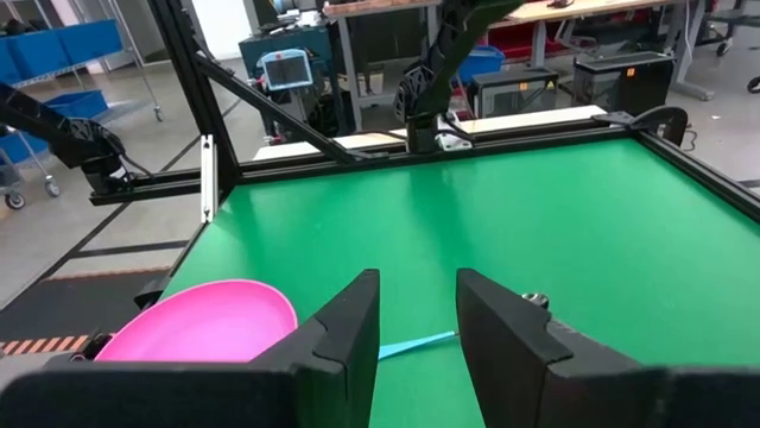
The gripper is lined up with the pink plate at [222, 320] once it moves 0.183 meters left and 0.195 meters down.
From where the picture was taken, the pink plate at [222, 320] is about 0.414 meters away.
